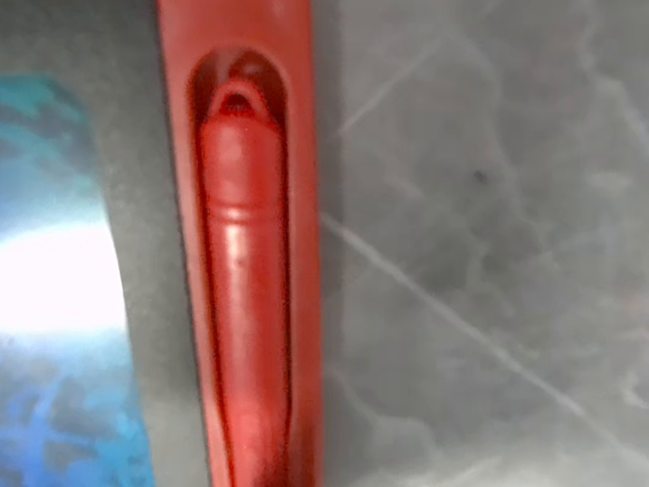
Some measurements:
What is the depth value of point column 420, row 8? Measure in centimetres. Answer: 6.3 cm.
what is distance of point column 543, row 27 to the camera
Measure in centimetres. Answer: 6.4 cm.
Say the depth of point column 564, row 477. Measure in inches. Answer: 3.9 in.
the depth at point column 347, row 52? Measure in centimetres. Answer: 6.4 cm.
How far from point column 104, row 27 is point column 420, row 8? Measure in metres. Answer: 0.033 m.
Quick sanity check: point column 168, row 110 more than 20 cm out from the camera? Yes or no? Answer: No.
